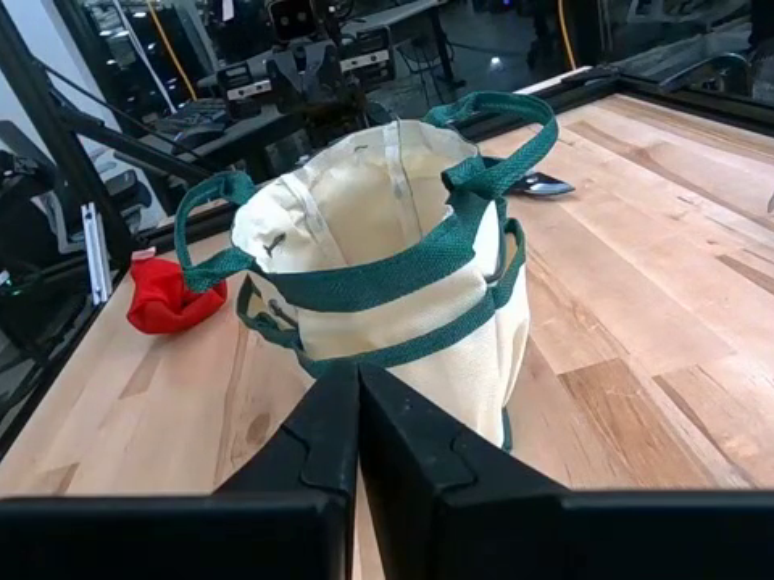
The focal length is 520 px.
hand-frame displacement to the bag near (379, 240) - right 4 centimetres, down 4 centimetres, forward 27 centimetres
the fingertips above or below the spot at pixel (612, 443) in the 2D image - above
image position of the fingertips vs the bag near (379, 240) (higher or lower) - lower
